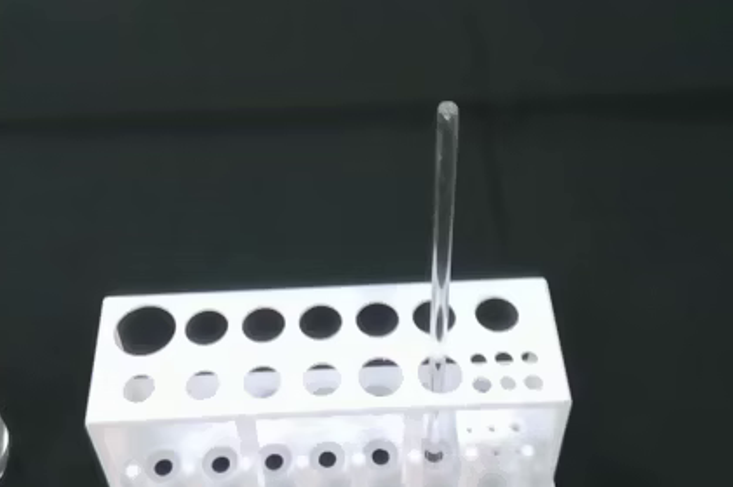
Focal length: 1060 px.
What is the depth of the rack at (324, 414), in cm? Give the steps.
Real span ≈ 22.7 cm
Opposite edges: (88, 431), (568, 410)
Apparent span = √((568 - 88)² + (431 - 410)²) = 480 px
Depth = focal length × real span / apparent span = 1060 × 22.7 / 480 = 50.1 cm
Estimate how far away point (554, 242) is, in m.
0.671
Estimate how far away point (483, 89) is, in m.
0.766
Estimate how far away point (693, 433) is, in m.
0.581
